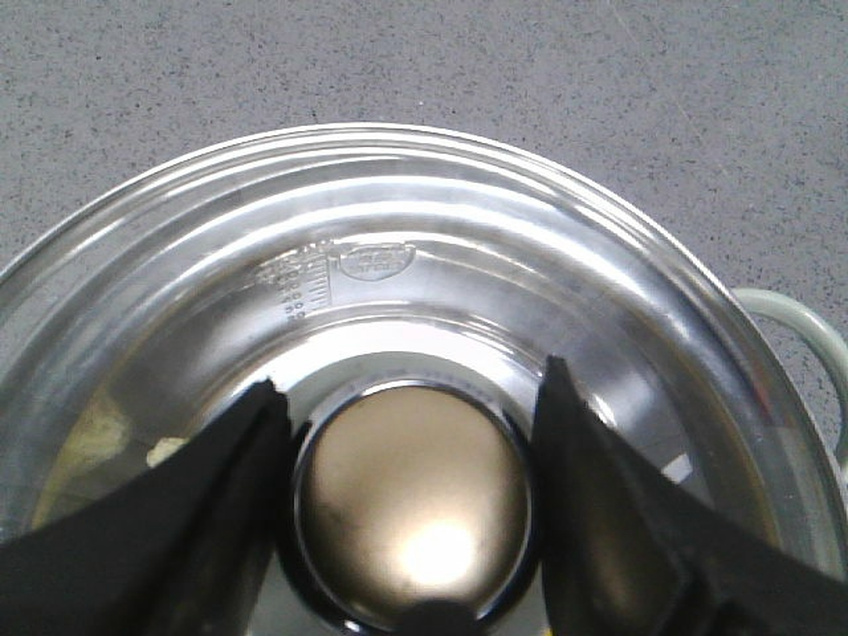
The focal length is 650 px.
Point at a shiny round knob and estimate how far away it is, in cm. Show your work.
Position in the image: (414, 484)
Opposite edges: (297, 506), (530, 506)
Size in pixels = 530 − 297 = 233 px
Physical size ≈ 3.7 cm
Depth = focal length × physical size ÷ size in pixels = 650 × 3.7 ÷ 233 = 10.3 cm
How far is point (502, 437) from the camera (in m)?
0.108
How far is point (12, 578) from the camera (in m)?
0.062
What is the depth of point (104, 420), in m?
0.187
